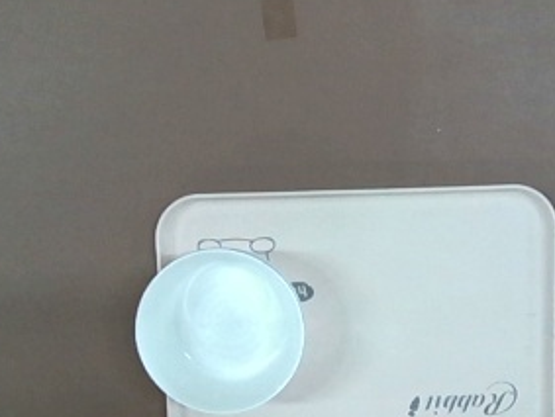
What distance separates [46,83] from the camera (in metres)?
0.595

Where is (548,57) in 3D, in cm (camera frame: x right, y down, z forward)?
(20.3, -11.3, 56.1)

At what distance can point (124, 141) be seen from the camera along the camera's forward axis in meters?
0.593

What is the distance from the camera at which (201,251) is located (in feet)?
1.792

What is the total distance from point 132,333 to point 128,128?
6.23 inches

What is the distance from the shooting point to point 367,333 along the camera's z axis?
0.584m

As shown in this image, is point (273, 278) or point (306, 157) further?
point (306, 157)

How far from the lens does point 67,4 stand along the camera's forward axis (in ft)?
1.934

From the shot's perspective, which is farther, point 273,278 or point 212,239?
point 212,239

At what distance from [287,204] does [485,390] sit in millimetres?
213

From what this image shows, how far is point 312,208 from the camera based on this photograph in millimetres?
582

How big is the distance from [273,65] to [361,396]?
0.864 feet

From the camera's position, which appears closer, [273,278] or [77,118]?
[273,278]

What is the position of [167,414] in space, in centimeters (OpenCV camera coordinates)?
(-8.6, 16.4, 60.2)

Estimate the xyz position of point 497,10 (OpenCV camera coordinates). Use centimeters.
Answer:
(16.3, -14.7, 56.3)

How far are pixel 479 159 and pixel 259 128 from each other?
168mm

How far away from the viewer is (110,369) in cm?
60.5

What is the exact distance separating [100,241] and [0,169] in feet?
0.302

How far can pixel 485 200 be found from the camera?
570 millimetres

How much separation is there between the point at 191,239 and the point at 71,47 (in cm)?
16.7

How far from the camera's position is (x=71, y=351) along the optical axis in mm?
606
